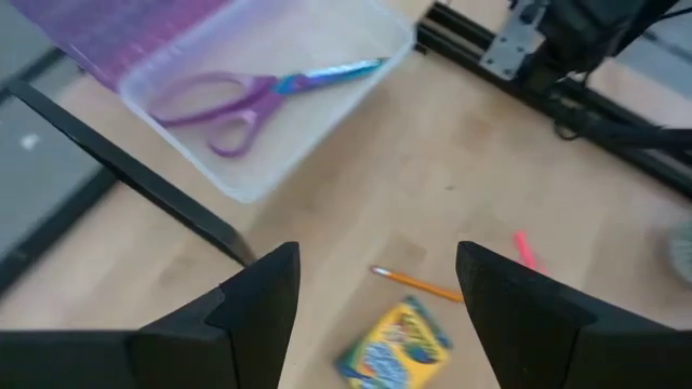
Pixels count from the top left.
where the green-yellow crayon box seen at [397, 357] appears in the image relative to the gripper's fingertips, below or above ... below
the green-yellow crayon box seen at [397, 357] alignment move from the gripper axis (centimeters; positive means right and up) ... [+3.9, -21.8]
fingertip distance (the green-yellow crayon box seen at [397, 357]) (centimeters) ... 28.6
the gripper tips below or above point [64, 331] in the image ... above
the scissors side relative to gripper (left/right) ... left
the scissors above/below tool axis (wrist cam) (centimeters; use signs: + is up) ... +2.7
